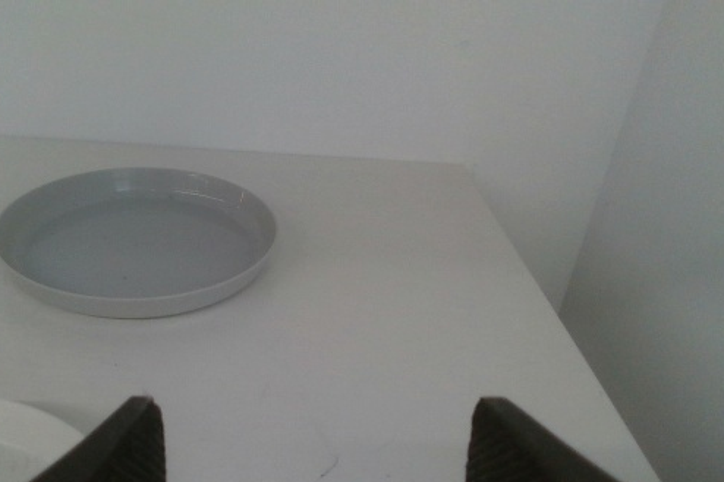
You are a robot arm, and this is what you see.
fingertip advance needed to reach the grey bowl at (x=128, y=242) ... 0.348 meters.
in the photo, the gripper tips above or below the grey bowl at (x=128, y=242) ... Below.
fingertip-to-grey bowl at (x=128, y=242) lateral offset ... Left by 0.119 meters.
